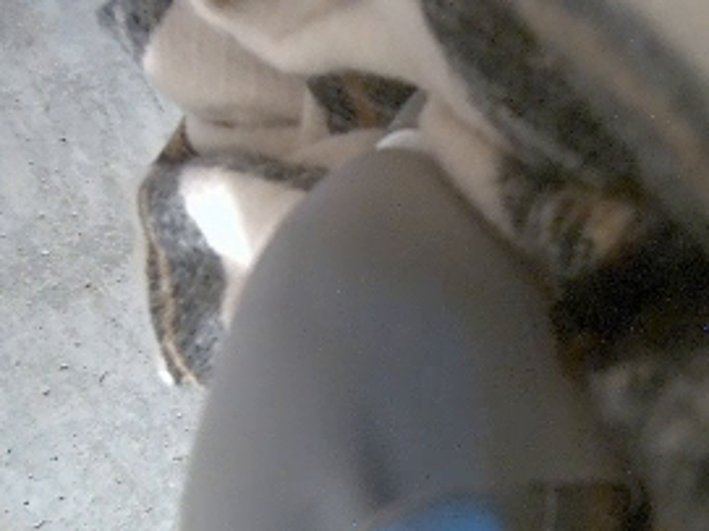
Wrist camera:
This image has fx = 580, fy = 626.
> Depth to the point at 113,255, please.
Somewhere near 82.8 centimetres.
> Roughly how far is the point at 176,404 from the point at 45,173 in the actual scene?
It's about 30.4 centimetres.
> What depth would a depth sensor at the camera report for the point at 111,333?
The camera is 82.0 centimetres from the point at 111,333.
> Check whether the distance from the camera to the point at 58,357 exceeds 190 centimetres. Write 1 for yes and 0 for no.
0
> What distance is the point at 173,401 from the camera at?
It's 83.7 centimetres away.
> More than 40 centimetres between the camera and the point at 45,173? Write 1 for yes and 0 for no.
1
